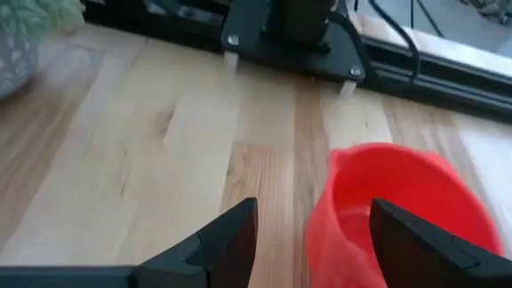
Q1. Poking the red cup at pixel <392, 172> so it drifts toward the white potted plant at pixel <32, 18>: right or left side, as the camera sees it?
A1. right

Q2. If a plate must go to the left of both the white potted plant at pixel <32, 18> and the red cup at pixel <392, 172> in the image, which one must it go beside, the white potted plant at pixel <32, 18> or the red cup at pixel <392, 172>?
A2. the white potted plant

